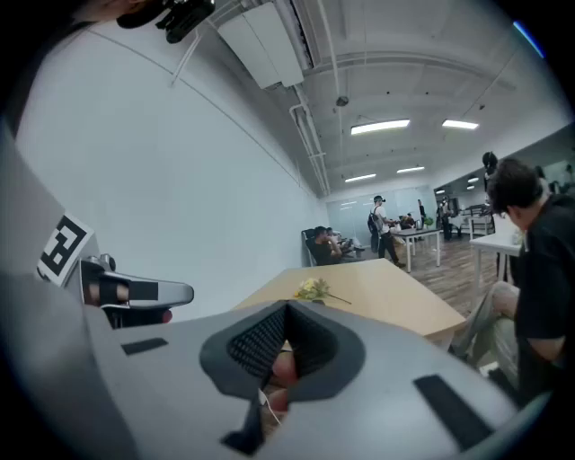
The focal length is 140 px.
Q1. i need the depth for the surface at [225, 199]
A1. Approximately 790 millimeters.

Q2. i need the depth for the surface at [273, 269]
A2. Approximately 1211 millimeters.

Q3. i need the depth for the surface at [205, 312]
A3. Approximately 532 millimeters.

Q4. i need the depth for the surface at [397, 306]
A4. Approximately 395 millimeters.

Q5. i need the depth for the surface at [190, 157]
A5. Approximately 560 millimeters.

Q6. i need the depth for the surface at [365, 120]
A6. Approximately 2300 millimeters.

